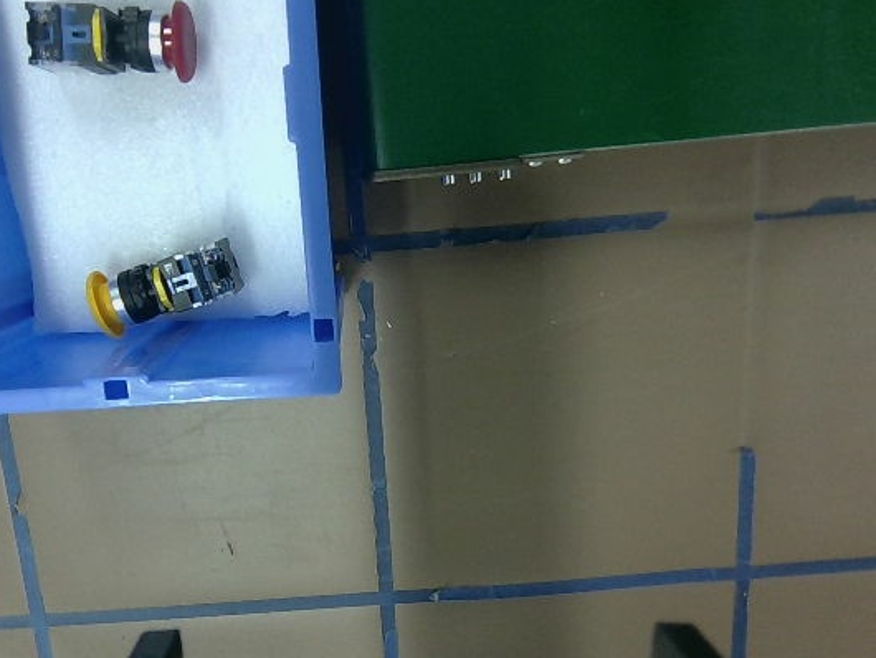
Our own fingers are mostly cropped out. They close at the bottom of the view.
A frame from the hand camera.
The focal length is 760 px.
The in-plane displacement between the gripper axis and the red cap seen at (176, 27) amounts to 10 cm left and 20 cm up.
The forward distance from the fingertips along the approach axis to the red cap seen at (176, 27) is 25 cm.
